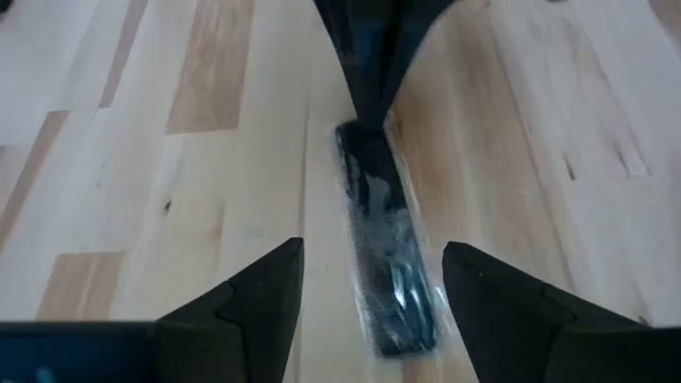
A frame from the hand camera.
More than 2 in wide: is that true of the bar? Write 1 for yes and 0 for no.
0

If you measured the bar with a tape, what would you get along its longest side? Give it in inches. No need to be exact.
about 5 in

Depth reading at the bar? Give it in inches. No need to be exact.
about 7 in

